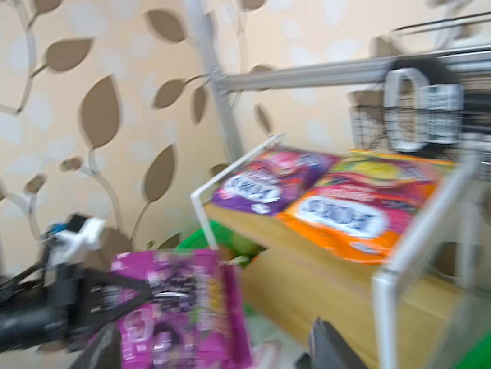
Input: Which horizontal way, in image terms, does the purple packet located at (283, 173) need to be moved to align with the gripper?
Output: Left.
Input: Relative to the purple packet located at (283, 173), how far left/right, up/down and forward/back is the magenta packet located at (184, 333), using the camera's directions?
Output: 131mm left / 164mm down / 95mm back.
